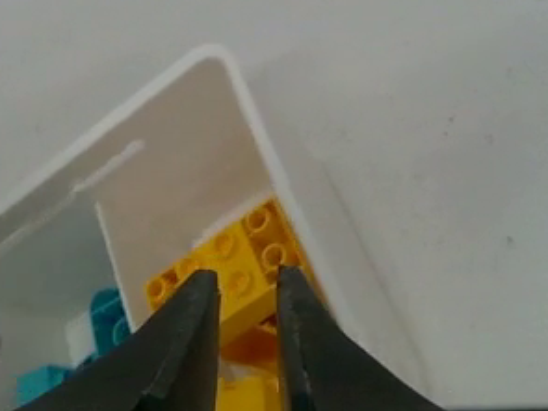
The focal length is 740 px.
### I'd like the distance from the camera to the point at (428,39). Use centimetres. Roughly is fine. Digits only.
33

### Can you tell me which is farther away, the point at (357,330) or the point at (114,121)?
point at (114,121)

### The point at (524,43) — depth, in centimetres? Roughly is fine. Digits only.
30

